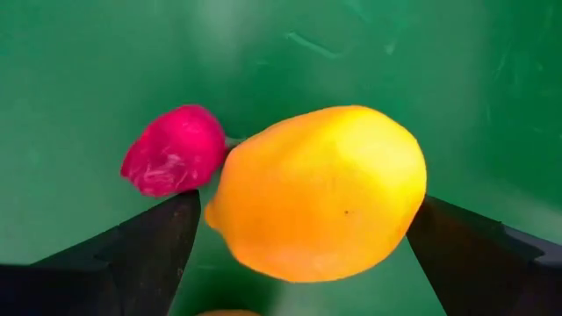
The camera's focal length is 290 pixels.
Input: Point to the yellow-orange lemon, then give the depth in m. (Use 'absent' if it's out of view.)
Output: (320,193), 0.075 metres
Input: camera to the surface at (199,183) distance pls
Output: Approximately 0.101 metres.
